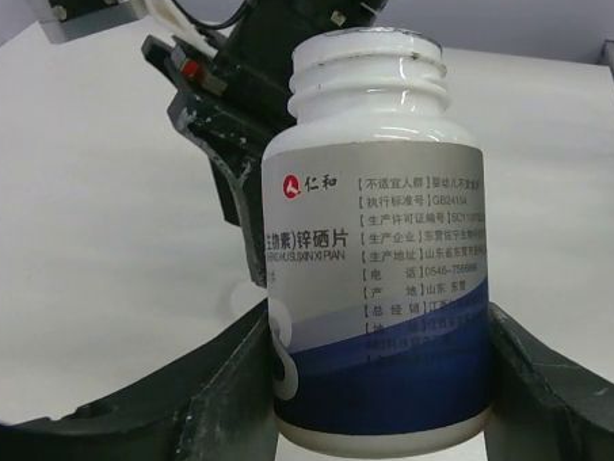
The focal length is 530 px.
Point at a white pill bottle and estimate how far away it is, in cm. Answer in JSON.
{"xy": [374, 185], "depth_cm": 9.8}
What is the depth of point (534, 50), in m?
0.701
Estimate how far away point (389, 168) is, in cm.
9.8
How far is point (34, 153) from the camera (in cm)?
47.3
